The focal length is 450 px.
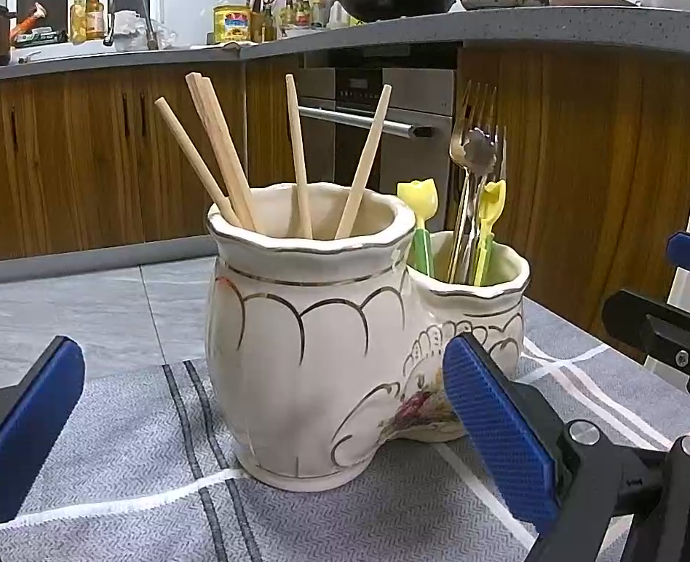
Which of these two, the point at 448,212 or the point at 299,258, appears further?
the point at 448,212

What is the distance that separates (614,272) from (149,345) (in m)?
1.09

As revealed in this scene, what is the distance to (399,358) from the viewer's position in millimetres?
180

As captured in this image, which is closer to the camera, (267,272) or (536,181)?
(267,272)

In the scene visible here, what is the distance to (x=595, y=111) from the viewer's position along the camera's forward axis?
0.45m

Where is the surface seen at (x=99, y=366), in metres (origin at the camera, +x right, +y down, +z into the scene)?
(-0.614, 0.237, 1.012)

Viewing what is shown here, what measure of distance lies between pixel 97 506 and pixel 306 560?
99 mm

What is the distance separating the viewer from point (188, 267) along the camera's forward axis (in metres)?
1.57

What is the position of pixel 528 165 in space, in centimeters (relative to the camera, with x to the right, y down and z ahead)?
(25.3, -14.5, 55.9)

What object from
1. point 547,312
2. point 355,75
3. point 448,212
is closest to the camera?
point 547,312

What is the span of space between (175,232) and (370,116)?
3.257 feet

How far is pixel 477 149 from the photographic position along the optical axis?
25.9 centimetres

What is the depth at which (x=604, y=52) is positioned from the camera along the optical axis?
1.331 feet

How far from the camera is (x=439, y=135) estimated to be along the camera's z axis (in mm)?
693

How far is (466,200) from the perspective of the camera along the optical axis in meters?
0.26

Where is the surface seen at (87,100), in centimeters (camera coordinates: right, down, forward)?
(-83.2, -58.3, 120.4)

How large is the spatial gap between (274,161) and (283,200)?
3.984 ft

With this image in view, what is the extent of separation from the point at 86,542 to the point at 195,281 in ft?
4.58

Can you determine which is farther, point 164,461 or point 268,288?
point 164,461

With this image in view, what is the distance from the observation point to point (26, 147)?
45.37 inches

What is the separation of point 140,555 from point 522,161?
0.59 meters

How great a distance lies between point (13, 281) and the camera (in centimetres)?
130.5

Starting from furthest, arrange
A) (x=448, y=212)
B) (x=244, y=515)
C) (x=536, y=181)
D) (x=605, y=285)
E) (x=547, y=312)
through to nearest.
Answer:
(x=448, y=212) > (x=536, y=181) > (x=605, y=285) > (x=547, y=312) > (x=244, y=515)
